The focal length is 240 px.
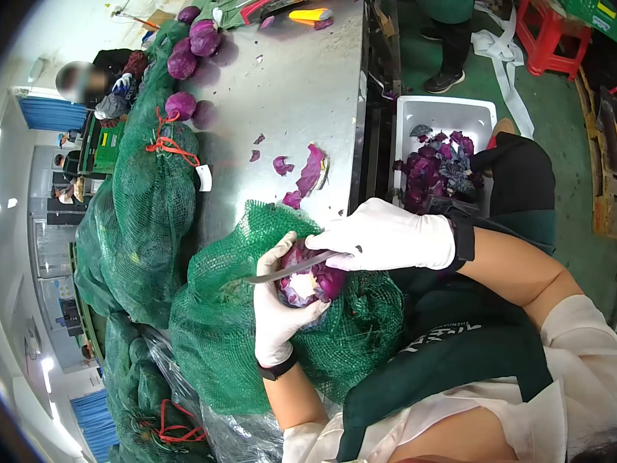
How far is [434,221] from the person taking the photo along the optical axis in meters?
0.223

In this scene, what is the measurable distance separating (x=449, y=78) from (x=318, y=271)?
1209 millimetres

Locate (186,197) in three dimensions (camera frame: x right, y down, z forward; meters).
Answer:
(-0.304, -0.083, 0.530)

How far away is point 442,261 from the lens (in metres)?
0.215

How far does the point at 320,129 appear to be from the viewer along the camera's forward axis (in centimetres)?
40.3

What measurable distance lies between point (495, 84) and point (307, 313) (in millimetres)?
1451

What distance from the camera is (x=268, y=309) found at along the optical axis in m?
0.298

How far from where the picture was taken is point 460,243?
0.202 m

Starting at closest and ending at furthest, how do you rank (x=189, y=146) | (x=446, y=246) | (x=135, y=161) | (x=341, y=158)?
(x=446, y=246) < (x=341, y=158) < (x=135, y=161) < (x=189, y=146)

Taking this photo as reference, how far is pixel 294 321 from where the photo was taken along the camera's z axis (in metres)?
0.287

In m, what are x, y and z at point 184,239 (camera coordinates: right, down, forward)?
(-0.369, 0.025, 0.640)

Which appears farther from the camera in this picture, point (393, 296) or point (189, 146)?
point (189, 146)

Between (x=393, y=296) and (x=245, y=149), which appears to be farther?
(x=245, y=149)

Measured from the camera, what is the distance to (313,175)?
40.9cm

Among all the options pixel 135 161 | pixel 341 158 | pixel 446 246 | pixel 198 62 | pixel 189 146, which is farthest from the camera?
pixel 198 62

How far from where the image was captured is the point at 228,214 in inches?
20.98

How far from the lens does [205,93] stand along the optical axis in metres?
0.598

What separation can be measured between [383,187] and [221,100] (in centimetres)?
72.5

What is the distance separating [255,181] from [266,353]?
333mm

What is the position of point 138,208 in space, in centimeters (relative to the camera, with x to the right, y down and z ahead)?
(-39.9, -5.1, 44.6)

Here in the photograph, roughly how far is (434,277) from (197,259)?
485 mm

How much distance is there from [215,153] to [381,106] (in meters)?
0.763
